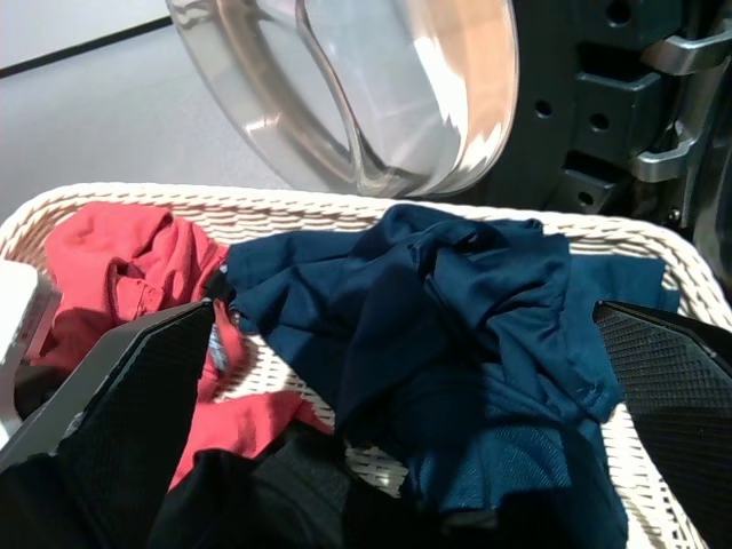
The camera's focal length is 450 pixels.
depth order the spot at pixel 288,422 vs the spot at pixel 669,340 - farther	The spot at pixel 288,422.
3D dist the spot at pixel 152,228 to the spot at pixel 669,340	29.8 cm.
the spot at pixel 705,329 compared to the spot at pixel 208,251, nearer	The spot at pixel 705,329.
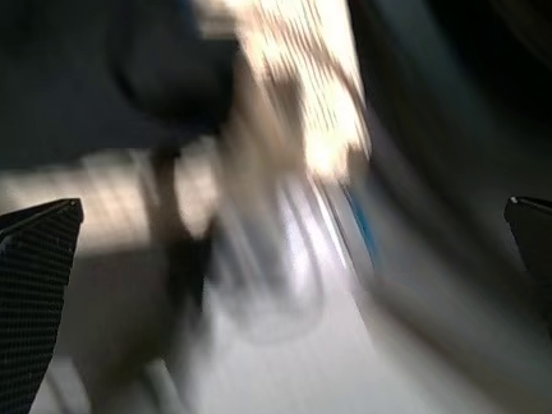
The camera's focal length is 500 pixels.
depth order the spot at pixel 533,270 vs the spot at pixel 9,288 - farther	The spot at pixel 533,270.
3D dist the spot at pixel 61,274 to the spot at pixel 533,270	9.3 cm.
the spot at pixel 468,180 compared to the spot at pixel 61,274, nearer	The spot at pixel 61,274.
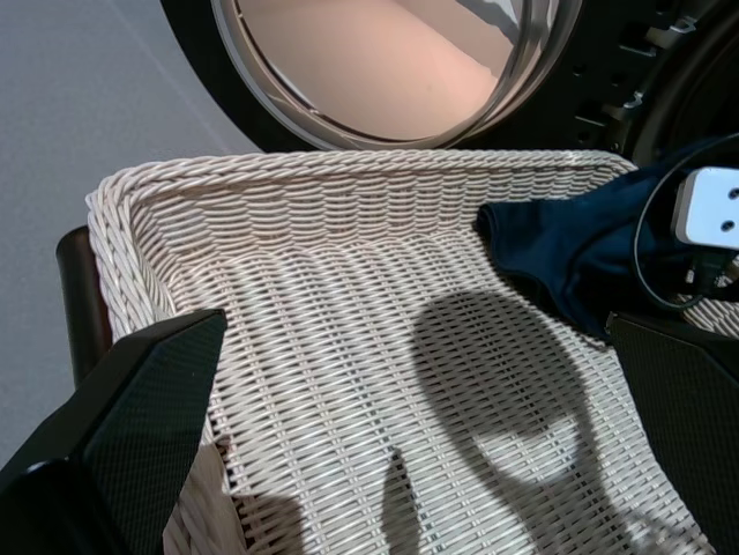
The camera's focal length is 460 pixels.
depth order the spot at pixel 140,488 vs the washing machine at 647,69 - farther	The washing machine at 647,69.
3D dist the washing machine at 647,69 to the spot at pixel 330,283	31.2 cm.
the spot at pixel 661,342 compared to the spot at pixel 215,535, nearer	The spot at pixel 661,342.
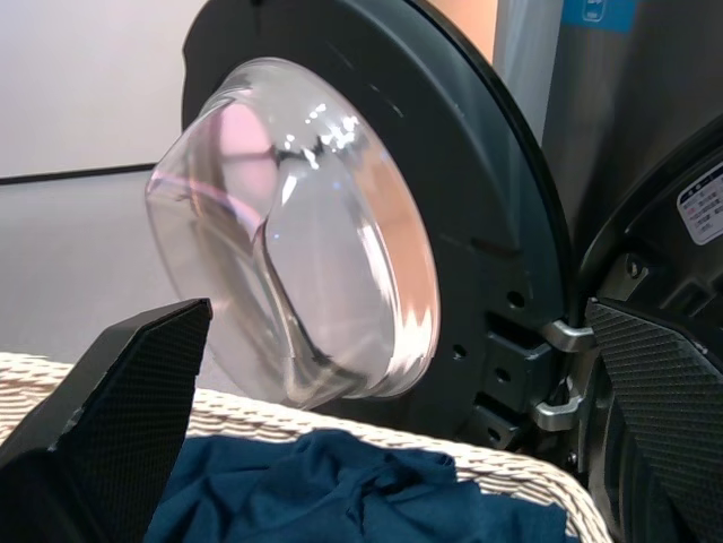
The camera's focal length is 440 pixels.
depth order the spot at pixel 671,333 vs the spot at pixel 334,380 - farther	The spot at pixel 334,380.
3D dist the open porthole door at 318,238 to the spot at pixel 660,333	23.5 cm.
the spot at pixel 660,333 compared to the open porthole door at 318,238, nearer	The spot at pixel 660,333.
